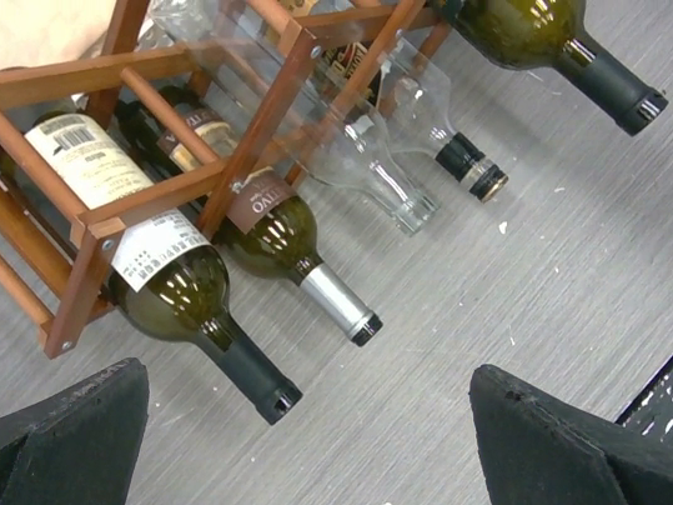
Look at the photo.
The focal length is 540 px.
> If the gripper moves left in the camera's view, relative to the wine bottle at column 166, row 284 is it heading away from it or toward it?
toward it
> For someone being photographed and looking back at this camera, is the wine bottle at column 166, row 284 on their left or right?
right
